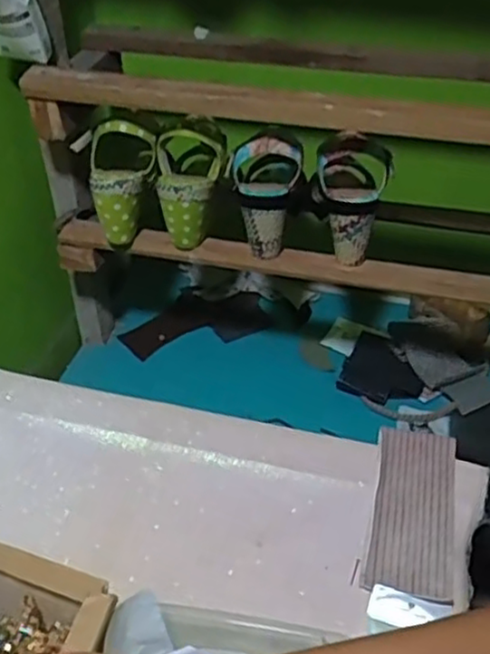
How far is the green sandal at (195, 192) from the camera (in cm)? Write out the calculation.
Endpoints: (206, 132), (175, 247)
Actual size ≈ 14.1 cm
Size in the image = √((206 - 175)² + (247 - 132)²) = 119 px
Focal length ≈ 690 px
Distance = focal length × actual size / size in the image = 690 × 14.1 / 119 = 81.8 cm
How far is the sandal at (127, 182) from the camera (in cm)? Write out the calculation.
Endpoints: (124, 118), (117, 248)
Actual size ≈ 15.3 cm
Size in the image = √((124 - 117)² + (248 - 118)²) = 130 px
Distance = focal length × actual size / size in the image = 690 × 15.3 / 130 = 81.2 cm
